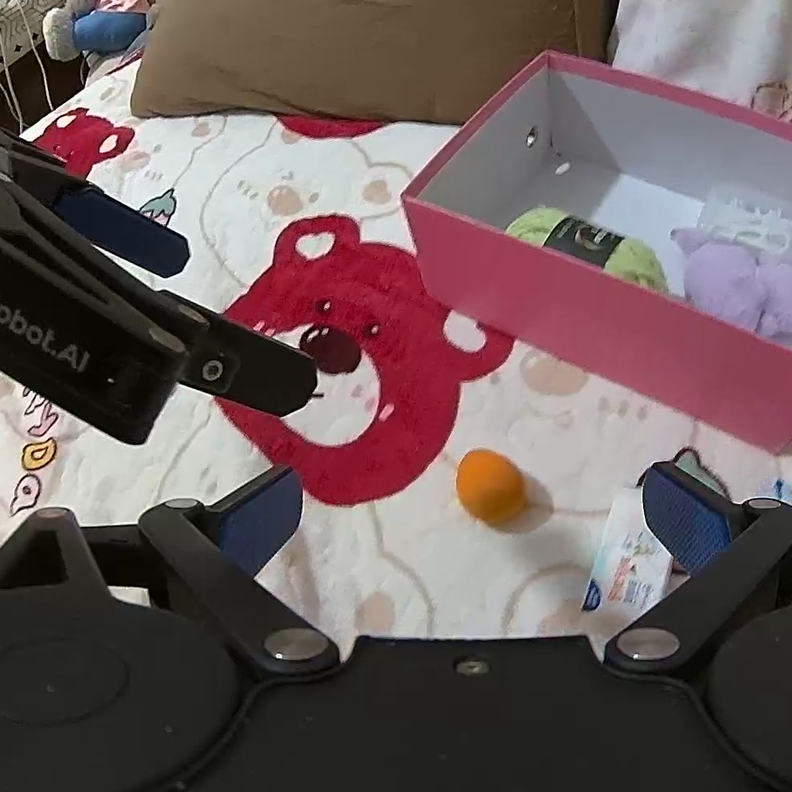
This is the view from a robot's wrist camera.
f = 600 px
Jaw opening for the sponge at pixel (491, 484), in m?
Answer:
About 0.048m.
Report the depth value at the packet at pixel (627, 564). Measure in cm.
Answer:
Estimated at 32.1cm.
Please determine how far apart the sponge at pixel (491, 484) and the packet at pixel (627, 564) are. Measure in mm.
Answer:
They're about 93mm apart.
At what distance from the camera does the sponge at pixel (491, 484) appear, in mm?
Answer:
I'd say 341mm.
